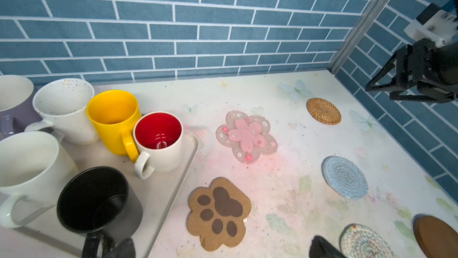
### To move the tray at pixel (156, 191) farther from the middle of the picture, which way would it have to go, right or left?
left

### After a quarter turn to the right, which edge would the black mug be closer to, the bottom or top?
top

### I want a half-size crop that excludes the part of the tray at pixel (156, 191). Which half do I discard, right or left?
left

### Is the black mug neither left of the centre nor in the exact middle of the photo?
no

